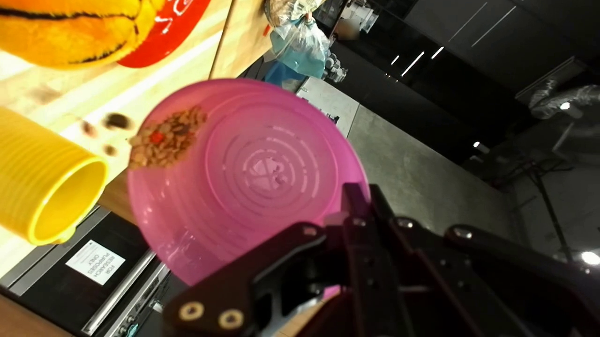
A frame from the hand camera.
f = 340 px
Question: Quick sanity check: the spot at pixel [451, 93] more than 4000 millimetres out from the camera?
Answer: yes

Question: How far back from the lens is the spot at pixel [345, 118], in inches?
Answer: Roughly 213.1 inches from the viewpoint.

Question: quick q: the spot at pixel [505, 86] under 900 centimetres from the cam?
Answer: yes

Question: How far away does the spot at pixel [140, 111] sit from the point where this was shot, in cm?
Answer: Roughly 55.4 centimetres from the viewpoint.

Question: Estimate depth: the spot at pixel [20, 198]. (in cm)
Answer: 24.6 centimetres from the camera.

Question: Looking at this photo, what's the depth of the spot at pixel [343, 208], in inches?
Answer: I'd say 6.2 inches.

